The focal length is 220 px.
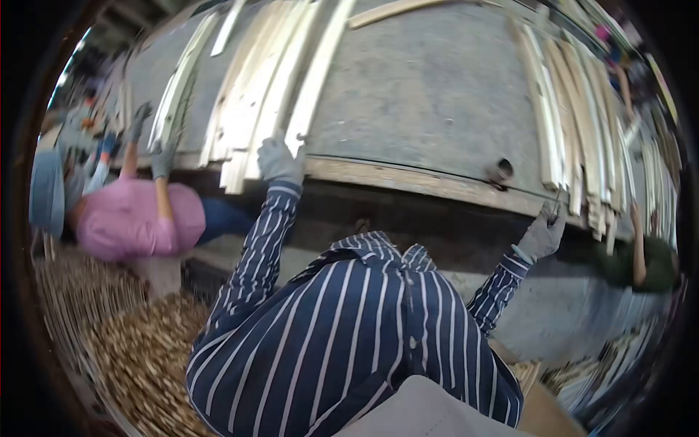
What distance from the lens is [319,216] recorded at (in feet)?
4.513

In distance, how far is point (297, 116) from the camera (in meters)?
0.525

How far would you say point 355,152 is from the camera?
0.542 metres

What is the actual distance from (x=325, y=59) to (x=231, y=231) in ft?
2.944

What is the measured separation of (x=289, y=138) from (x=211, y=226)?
28.54 inches

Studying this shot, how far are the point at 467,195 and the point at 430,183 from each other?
106 millimetres

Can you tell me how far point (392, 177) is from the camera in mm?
535

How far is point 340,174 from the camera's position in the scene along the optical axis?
0.551 meters

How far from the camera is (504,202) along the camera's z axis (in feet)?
1.682

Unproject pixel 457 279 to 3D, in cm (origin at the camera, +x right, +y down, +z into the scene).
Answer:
(66.9, 38.0, 127.2)

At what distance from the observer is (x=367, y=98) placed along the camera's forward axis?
1.752 ft

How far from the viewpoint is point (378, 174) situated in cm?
53.9

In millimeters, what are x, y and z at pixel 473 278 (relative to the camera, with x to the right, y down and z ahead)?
(781, 377, 1258)

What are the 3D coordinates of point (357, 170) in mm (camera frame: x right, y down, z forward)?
(12, -121, 543)

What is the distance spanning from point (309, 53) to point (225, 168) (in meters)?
0.426

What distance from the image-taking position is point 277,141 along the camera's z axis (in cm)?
42.3

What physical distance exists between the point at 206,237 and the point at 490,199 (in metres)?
1.201
